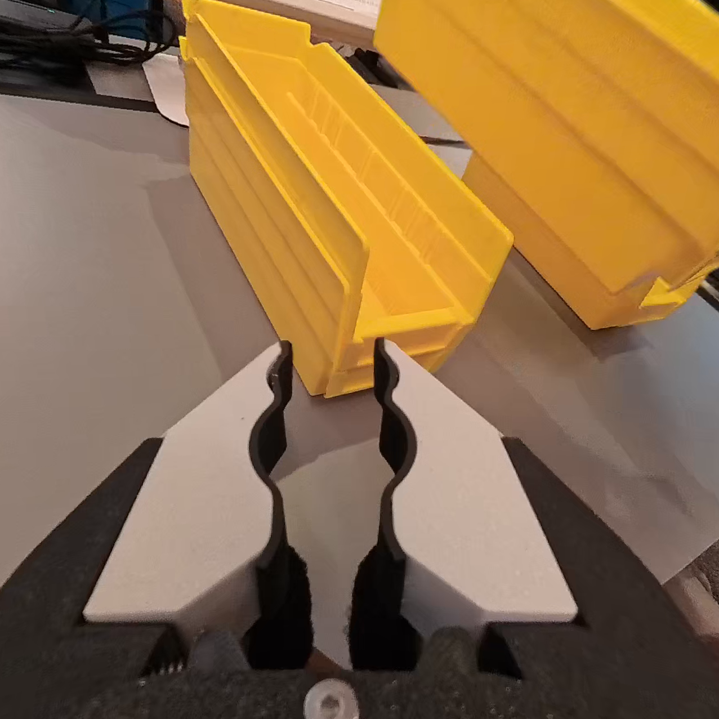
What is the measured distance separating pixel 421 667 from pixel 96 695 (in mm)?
39

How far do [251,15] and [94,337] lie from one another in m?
0.272

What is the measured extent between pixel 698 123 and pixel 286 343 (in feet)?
0.690

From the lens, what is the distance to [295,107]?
41.1cm

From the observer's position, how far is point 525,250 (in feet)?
1.728

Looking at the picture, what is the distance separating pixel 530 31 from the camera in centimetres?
26.1

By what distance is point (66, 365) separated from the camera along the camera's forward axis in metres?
0.254

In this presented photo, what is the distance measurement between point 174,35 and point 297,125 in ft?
0.893

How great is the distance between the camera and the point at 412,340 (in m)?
0.280

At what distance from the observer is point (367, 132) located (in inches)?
13.78

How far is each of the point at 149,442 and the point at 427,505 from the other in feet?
0.188

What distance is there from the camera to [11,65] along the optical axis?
44.2cm

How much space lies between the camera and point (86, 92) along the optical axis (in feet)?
1.502

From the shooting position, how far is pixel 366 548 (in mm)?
246

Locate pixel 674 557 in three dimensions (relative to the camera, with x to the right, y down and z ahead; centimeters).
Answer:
(22.3, 14.3, 32.2)

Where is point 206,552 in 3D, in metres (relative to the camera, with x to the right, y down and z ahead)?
(-0.024, 0.031, 0.068)

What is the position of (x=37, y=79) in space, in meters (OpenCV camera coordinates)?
(-0.308, -0.264, 0.442)
